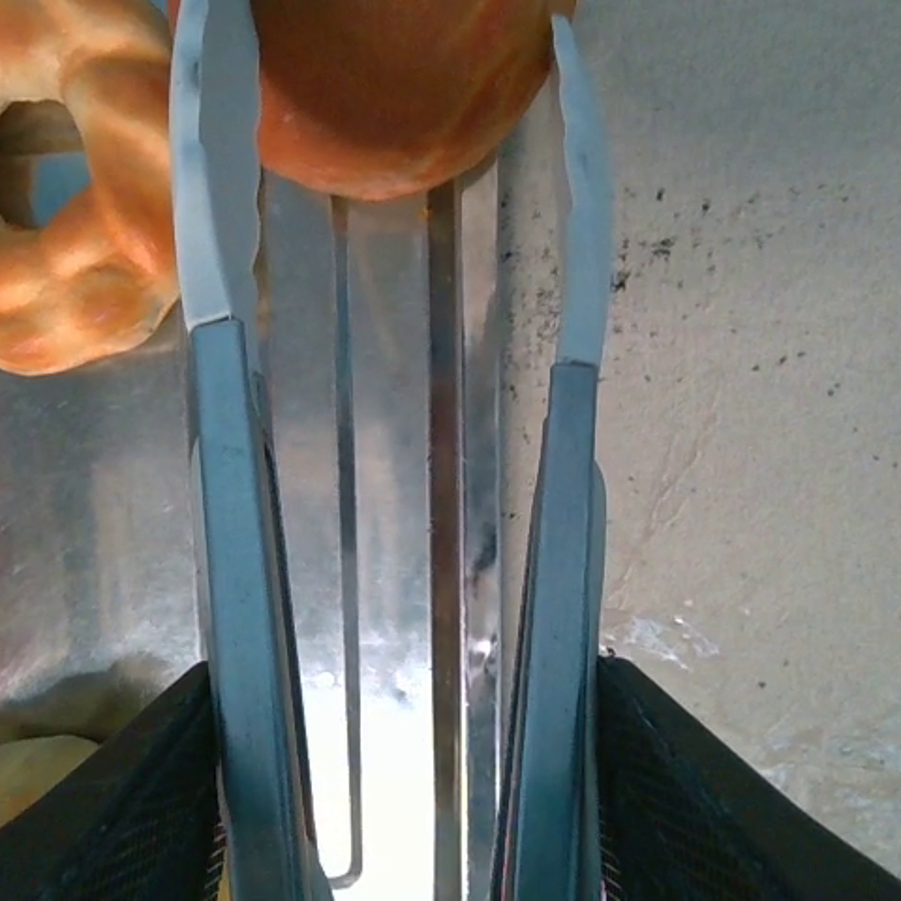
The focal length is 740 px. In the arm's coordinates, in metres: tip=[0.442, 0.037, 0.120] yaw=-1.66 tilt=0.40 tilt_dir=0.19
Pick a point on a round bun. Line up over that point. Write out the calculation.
Round bun: at (393, 92)
Where the gripper would land: (459, 526)
Error right in the picture ≈ -0.010 m
Error up in the picture ≈ 0.097 m
Picture right, in the arm's axes = (cos(yaw), sin(yaw)) = (cos(-1.66), sin(-1.66)) = (-0.089, -0.996)
Picture up, in the arm's axes = (-sin(yaw), cos(yaw)) = (0.996, -0.089)
Move = error right × picture right + error up × picture up = -0.010 × (-0.089, -0.996) + 0.097 × (0.996, -0.089) = (0.098, 0.001) m
Target = tip + move = (0.442, 0.037) + (0.098, 0.001) = (0.540, 0.038) m
Distance to move = √(0.098² + 0.001²) = 0.098 m
Lined up before moving (within 0.02 m)? 0.098 ≥ 0.02, so no
